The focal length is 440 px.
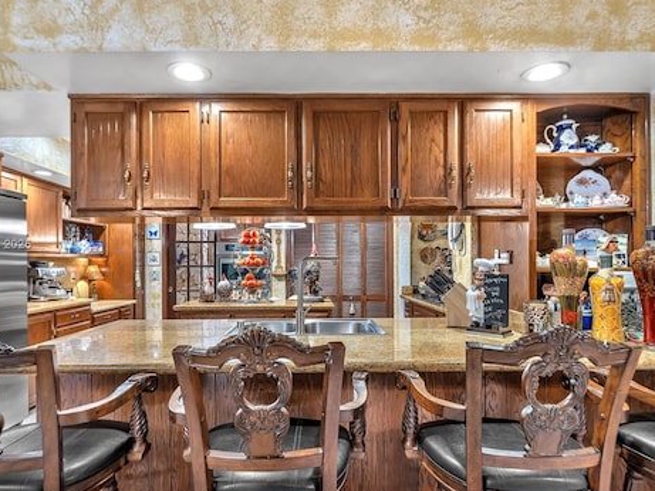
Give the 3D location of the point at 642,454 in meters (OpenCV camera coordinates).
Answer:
(0.94, 0.62, 1.36)

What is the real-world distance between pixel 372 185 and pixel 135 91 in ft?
4.33

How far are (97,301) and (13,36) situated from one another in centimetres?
422

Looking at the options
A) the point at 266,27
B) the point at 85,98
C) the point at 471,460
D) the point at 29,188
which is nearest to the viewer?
the point at 471,460

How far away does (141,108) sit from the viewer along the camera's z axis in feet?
7.36

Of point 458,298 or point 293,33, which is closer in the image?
point 293,33

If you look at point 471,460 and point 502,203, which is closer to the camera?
point 471,460

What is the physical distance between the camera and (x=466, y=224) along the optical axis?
146 inches

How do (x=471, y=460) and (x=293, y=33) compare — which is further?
(x=293, y=33)

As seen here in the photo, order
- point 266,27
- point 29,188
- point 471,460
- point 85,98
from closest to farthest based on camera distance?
point 471,460, point 266,27, point 85,98, point 29,188

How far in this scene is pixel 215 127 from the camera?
7.44 ft

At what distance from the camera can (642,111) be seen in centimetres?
238

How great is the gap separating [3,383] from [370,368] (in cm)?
259

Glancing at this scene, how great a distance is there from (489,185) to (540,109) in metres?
0.49

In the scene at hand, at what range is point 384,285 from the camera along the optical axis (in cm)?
580

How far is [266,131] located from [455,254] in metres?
2.52

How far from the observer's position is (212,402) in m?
1.71

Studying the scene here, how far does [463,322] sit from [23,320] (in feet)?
9.83

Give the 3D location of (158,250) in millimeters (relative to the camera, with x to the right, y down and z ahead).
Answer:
(-2277, 66, 5754)

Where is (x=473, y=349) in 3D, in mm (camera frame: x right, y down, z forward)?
(366, 263, 1123)

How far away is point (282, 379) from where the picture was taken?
1.07 meters

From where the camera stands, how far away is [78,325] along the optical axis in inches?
163

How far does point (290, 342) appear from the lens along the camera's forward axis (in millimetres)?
1057
